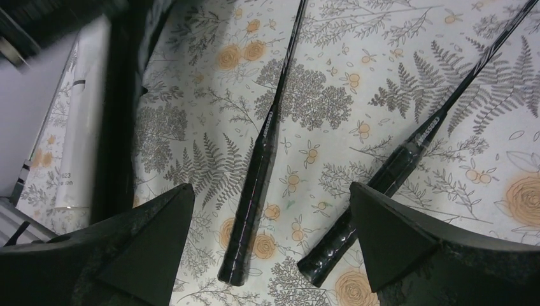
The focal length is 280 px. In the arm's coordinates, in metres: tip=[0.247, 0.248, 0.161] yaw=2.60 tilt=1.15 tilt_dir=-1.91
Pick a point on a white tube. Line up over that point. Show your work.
White tube: at (78, 166)
Spot straight below the gripper: (333, 204)
Offset right in the picture ≈ -0.332 m
Offset up in the picture ≈ 0.057 m
Picture right, in the arm's axes = (cos(yaw), sin(yaw)) = (cos(2.60), sin(2.60)) = (-0.857, 0.516)
Picture up, in the arm's axes = (-sin(yaw), cos(yaw)) = (-0.516, -0.857)
Move = offset right × picture right + offset up × picture up = -0.332 × (-0.857, 0.516) + 0.057 × (-0.516, -0.857) = (0.255, -0.220) m
New position = tip + move = (0.247, 0.248) + (0.255, -0.220) = (0.502, 0.028) m
Length of the move = √(0.255² + (-0.220)²) = 0.337 m
Lined up to begin with (within 0.02 m)? 0.337 ≥ 0.02, so no
